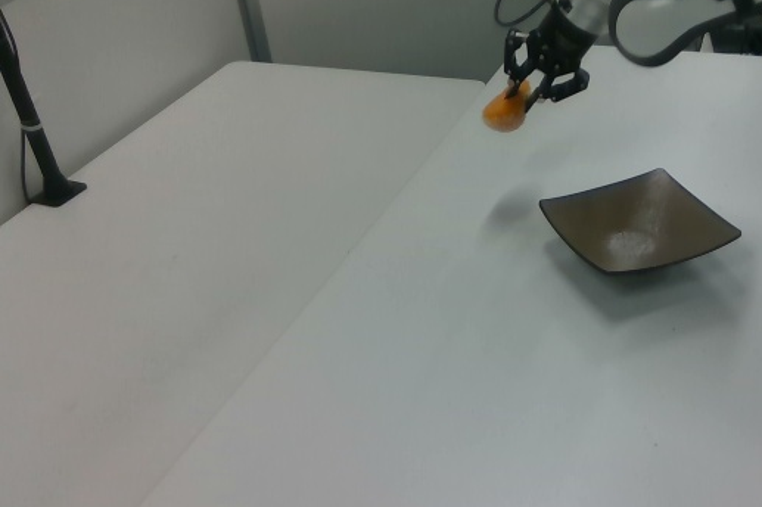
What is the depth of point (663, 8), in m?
1.006
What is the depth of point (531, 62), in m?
1.249
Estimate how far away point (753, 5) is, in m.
0.973
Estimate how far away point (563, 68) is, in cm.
125.1
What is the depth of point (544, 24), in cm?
120.4
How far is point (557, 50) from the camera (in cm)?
120.2
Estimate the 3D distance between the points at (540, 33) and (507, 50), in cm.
5.7
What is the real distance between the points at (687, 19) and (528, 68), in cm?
30.0
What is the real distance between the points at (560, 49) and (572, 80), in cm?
7.9
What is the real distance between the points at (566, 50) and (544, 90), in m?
0.094
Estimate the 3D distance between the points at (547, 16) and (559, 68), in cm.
7.5
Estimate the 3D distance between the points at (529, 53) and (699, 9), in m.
0.304
